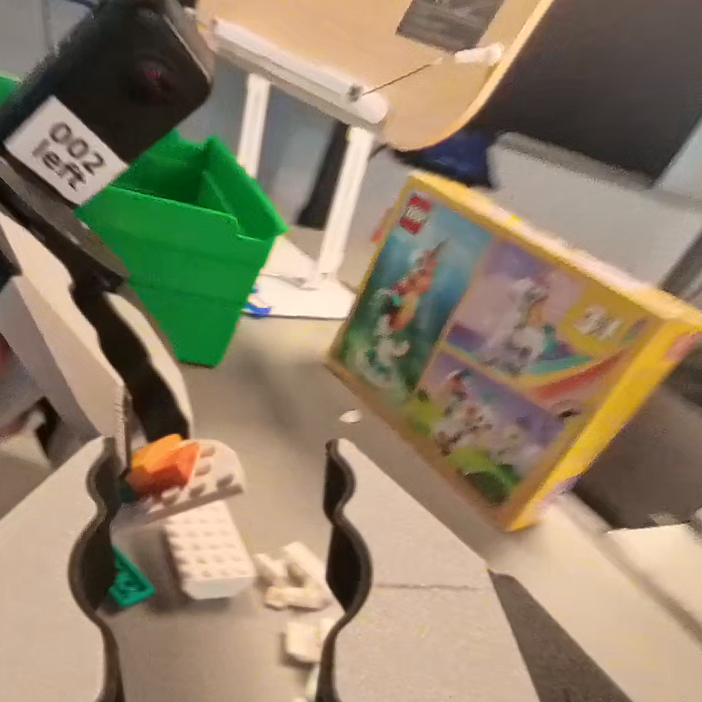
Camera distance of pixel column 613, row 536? 428 mm
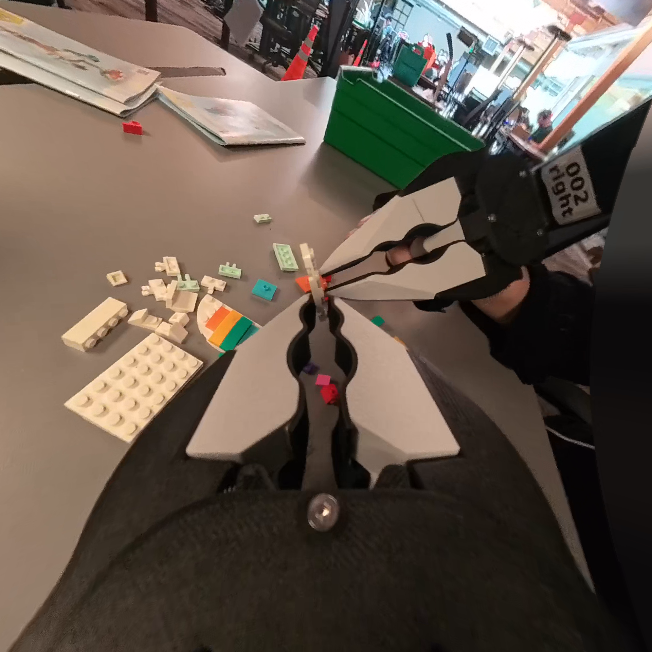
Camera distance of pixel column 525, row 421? 250 mm
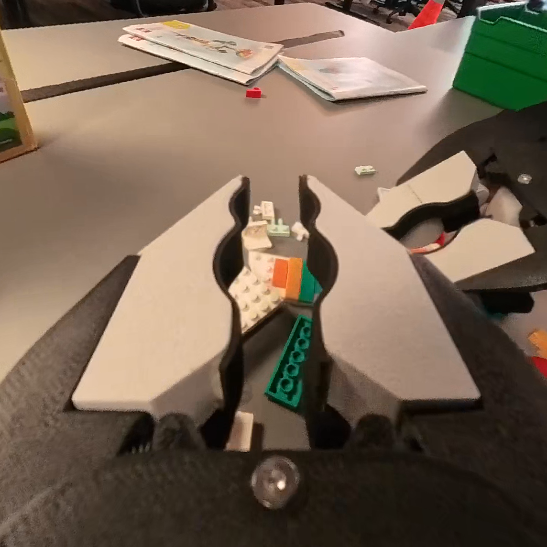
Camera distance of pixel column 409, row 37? 686 mm
